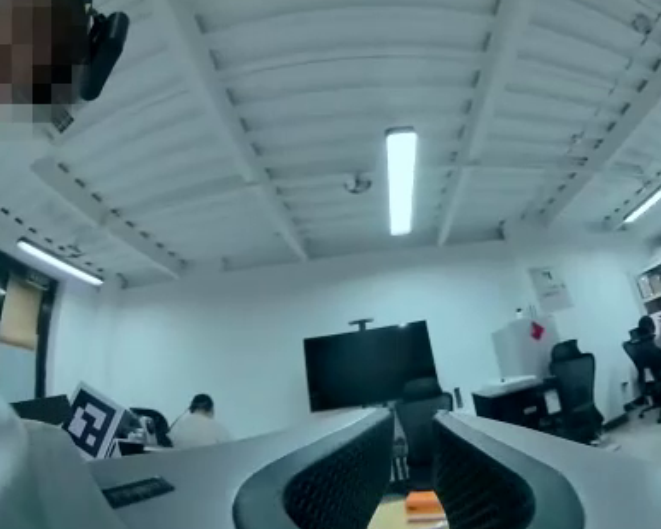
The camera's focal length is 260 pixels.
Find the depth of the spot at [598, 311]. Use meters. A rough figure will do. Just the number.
3.2
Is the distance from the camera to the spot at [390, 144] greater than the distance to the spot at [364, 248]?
No.
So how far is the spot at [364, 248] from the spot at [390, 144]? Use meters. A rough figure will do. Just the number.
2.8
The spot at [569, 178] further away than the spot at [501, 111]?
Yes.
